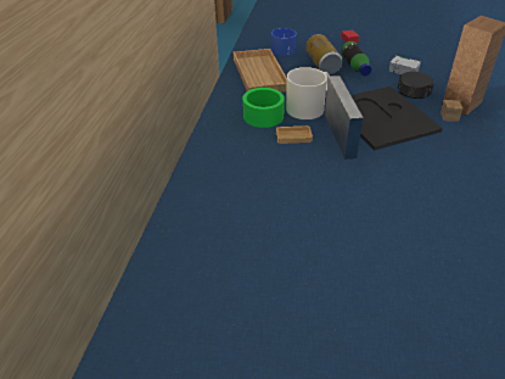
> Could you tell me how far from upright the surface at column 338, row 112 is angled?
1°
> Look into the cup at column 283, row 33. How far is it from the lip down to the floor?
1.9 inches
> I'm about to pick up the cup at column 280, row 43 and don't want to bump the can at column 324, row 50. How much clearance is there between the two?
1.5 inches
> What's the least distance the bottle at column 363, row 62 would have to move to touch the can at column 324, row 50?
1.1 inches
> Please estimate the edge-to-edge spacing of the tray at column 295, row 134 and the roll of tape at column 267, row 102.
0.9 inches
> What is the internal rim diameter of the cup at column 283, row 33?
2.7 inches
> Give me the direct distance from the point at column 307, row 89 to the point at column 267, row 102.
4.7 inches
